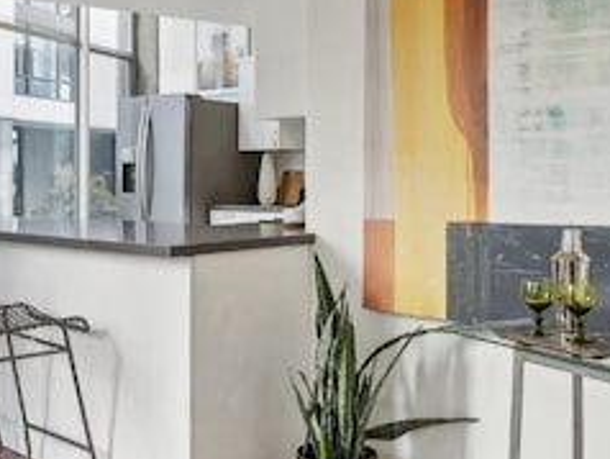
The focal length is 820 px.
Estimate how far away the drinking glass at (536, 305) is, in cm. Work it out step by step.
Endpoints: (534, 277), (541, 335)
True span ≈ 15.3 cm
Span in pixels = √((541 - 534)² + (335 - 277)²) = 58 px
Distance = focal length × true span / span in pixels = 820 × 15.3 / 58 = 216.3 cm
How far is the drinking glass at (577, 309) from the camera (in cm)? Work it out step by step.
Endpoints: (576, 283), (583, 344)
True span ≈ 15.3 cm
Span in pixels = √((583 - 576)² + (344 - 283)²) = 61 px
Distance = focal length × true span / span in pixels = 820 × 15.3 / 61 = 205.7 cm
